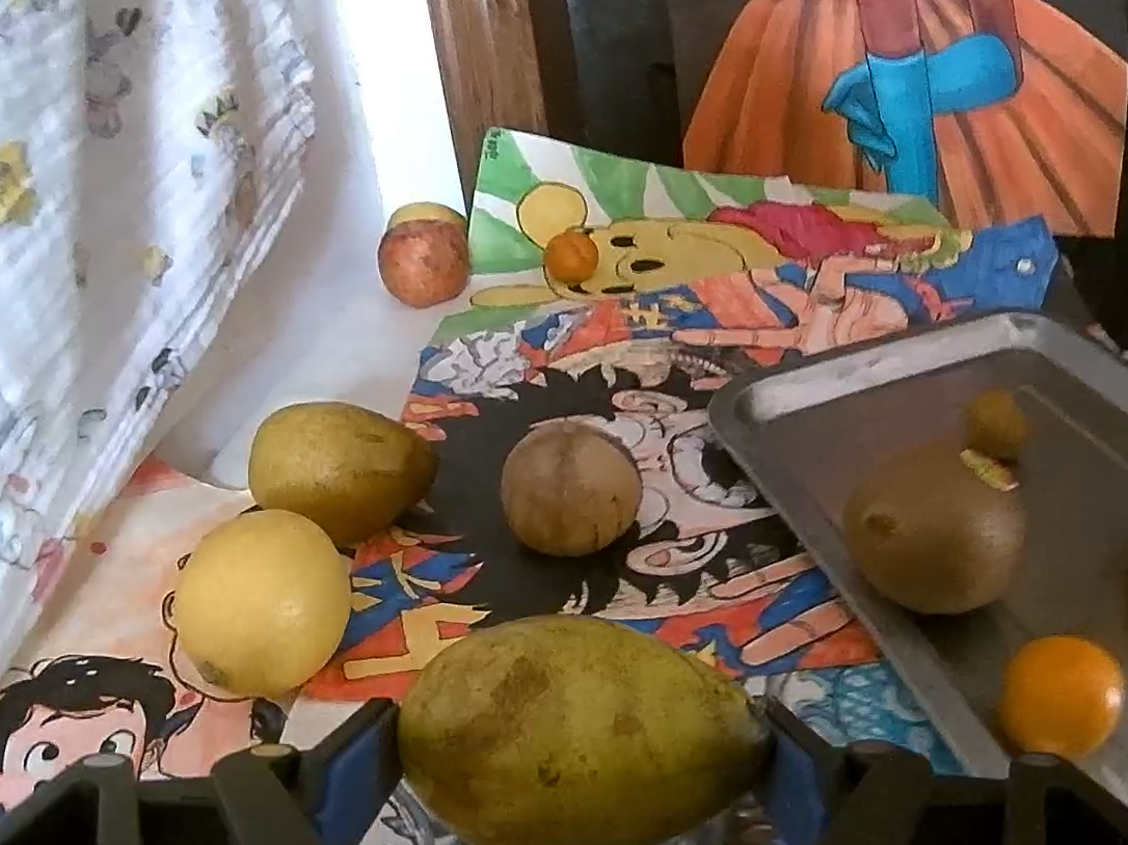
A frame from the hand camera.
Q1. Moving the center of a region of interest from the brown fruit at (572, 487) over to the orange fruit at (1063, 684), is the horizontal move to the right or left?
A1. right

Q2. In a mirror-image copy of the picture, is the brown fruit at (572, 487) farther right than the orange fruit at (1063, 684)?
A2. yes

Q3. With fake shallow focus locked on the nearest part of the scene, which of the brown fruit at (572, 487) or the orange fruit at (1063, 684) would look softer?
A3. the brown fruit

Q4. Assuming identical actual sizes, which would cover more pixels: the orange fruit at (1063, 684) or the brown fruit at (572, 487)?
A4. the orange fruit

